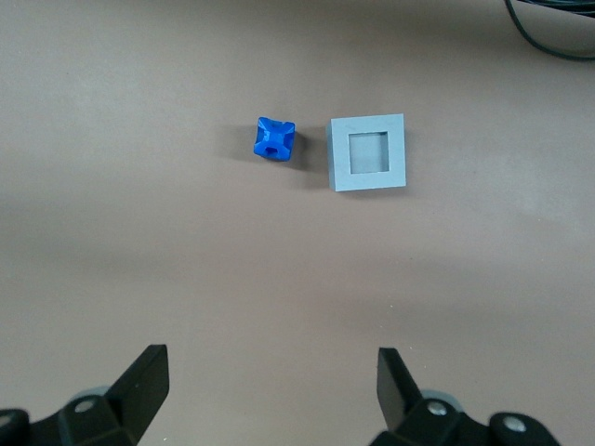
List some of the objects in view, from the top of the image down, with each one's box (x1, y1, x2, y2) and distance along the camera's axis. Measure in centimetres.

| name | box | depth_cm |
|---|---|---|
| light blue square block | [326, 114, 406, 191] | 46.1 |
| blue plastic cube | [254, 117, 296, 161] | 43.6 |

